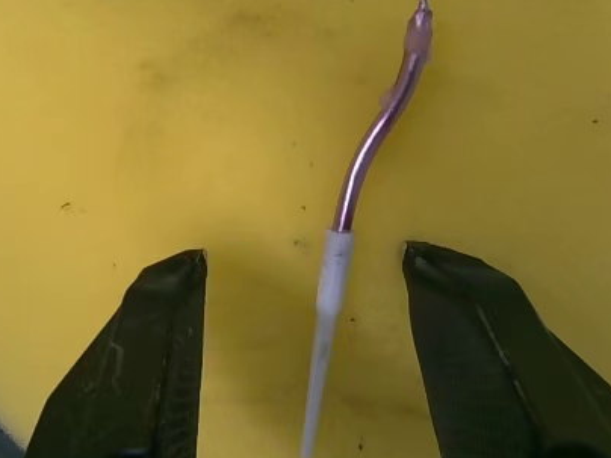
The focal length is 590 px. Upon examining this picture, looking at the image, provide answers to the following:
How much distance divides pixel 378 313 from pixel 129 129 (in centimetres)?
5.6

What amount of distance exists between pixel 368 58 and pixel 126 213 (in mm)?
52

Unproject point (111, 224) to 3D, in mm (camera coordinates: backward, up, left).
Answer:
(-108, 1, 36)

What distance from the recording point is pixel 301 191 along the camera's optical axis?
104 millimetres

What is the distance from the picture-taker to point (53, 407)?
0.207ft

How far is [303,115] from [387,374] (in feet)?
0.16

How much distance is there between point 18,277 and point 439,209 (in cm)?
8.0

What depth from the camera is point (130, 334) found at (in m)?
0.07

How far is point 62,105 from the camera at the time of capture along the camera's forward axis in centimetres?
10.4

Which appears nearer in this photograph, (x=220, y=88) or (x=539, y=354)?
(x=539, y=354)

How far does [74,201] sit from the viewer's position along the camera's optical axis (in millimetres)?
107

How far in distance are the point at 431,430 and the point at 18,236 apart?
3.33 inches

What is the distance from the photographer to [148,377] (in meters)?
0.07

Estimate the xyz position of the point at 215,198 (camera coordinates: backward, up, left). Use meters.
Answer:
(-0.106, 0.005, 0.016)

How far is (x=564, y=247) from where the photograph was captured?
0.343ft

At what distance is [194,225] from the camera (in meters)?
0.11

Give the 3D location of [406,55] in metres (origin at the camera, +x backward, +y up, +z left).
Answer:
(-0.098, 0.029, -0.017)

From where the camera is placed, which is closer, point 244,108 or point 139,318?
point 139,318

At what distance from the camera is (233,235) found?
0.11 metres
